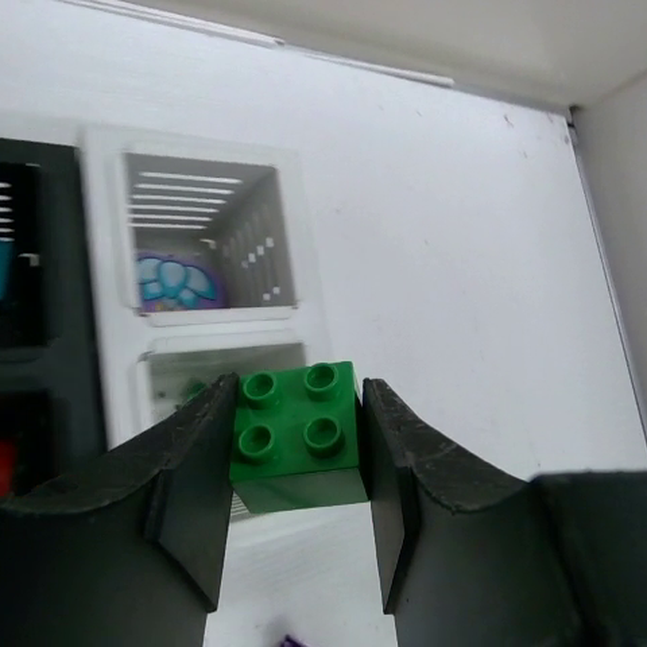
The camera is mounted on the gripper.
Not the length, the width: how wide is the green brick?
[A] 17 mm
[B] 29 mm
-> B
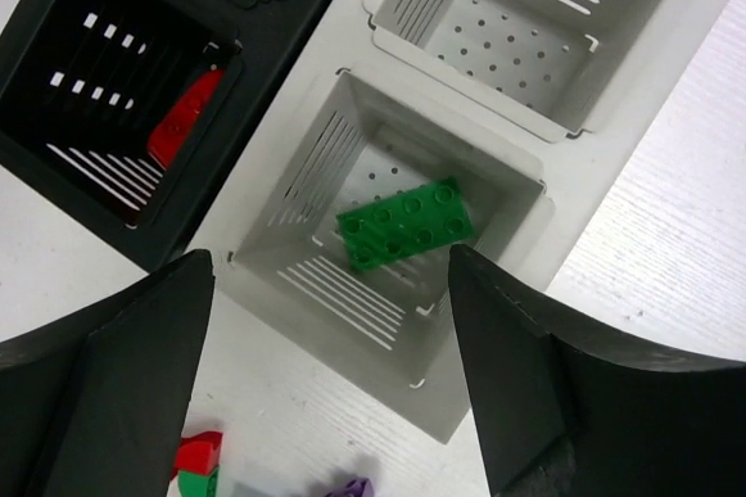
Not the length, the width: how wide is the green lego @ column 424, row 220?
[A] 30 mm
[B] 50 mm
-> A
